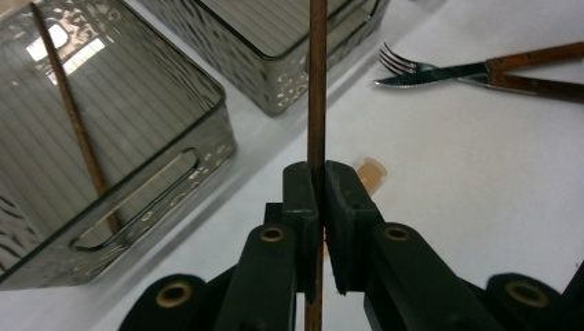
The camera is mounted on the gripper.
Of pixel column 353, row 282 and pixel column 420, row 72, the one sitting further away is pixel column 420, row 72.
Out of pixel column 466, row 66 and pixel column 160, row 219, the one further from the camera is pixel column 466, row 66.
Seen from the camera, of pixel column 223, row 145 and pixel column 112, row 98 the further one is pixel column 112, row 98.
The estimated depth of pixel column 569, row 64 from the camera is 28.0 cm.
Between pixel column 569, row 64 and pixel column 223, row 145, the distance is 32.8 cm.
The segment joining pixel column 466, row 66 and pixel column 112, row 98 has a length of 31.2 cm.
Measured in 3D, the distance from pixel column 353, row 282 to pixel column 160, row 219 is 18.7 cm.
